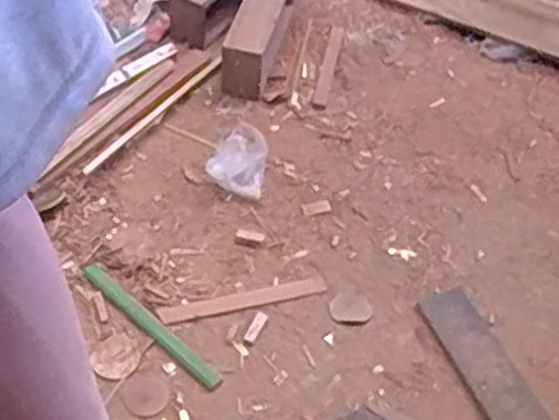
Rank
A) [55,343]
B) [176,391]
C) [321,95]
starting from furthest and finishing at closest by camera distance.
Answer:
[321,95], [176,391], [55,343]

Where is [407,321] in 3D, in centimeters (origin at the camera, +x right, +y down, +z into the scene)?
(28.1, 24.4, 172.9)

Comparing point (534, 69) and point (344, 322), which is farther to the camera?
point (534, 69)

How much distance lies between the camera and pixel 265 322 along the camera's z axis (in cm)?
168.5

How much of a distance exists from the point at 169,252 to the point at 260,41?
705 millimetres

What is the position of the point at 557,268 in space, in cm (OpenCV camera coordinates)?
(66.6, 14.1, 189.0)

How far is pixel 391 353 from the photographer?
1.662 meters

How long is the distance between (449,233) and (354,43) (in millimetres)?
830

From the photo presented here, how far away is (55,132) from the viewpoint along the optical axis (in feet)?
1.171

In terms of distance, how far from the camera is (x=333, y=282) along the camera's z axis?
1776 millimetres

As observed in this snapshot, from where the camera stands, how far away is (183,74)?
7.582 feet

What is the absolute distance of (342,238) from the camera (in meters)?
1.888

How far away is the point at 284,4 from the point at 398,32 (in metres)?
0.366

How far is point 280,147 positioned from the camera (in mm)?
2087

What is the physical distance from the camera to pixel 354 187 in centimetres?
204.7

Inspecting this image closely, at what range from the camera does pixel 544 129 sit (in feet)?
7.613

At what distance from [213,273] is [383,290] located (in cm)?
38.4

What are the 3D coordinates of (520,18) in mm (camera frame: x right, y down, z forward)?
(793, -630, 2648)

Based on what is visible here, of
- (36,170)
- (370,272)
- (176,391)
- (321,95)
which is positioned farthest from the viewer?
(321,95)

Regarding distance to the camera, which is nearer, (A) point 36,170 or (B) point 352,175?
(A) point 36,170

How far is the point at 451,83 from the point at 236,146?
740mm

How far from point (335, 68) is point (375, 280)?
2.666ft

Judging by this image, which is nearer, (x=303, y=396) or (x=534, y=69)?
(x=303, y=396)
